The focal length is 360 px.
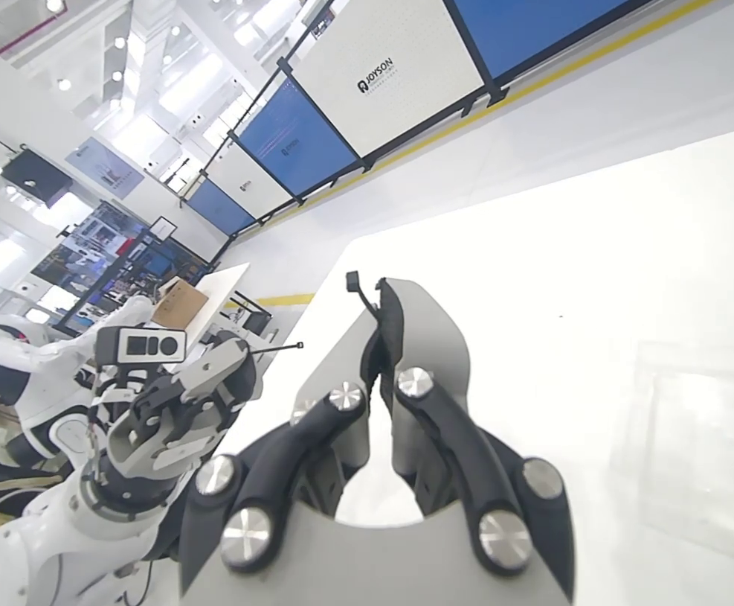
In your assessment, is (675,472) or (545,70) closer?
(675,472)

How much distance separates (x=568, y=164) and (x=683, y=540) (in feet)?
5.339

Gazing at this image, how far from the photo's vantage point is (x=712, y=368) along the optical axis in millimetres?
226

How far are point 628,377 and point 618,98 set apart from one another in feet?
5.859

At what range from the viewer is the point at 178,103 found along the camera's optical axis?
4846 millimetres

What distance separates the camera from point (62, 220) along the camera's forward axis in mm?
4699

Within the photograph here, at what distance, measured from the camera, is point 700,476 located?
200mm

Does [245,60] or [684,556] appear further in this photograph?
[245,60]

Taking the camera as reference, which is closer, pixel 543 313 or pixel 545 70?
pixel 543 313

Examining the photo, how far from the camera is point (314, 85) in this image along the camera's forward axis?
270.4 cm

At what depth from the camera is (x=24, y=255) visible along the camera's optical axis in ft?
15.055

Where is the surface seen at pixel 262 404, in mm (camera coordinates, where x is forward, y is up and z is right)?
(642, -191, -189)

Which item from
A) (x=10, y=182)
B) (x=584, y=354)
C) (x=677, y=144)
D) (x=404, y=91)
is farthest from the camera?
(x=10, y=182)

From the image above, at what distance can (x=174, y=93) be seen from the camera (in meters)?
4.797

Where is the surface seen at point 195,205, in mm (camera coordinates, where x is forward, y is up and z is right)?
(5008, 1417, -2428)

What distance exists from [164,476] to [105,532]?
0.062 m

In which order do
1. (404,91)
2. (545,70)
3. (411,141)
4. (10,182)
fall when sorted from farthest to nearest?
(10,182) → (411,141) → (404,91) → (545,70)

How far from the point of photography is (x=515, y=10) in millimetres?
1823

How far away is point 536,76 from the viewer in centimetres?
201.9

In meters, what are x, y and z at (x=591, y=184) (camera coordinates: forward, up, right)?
(0.404, 0.149, 0.286)

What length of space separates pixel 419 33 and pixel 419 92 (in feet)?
1.168

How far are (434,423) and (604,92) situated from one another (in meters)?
2.093

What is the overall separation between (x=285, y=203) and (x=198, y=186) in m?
1.382
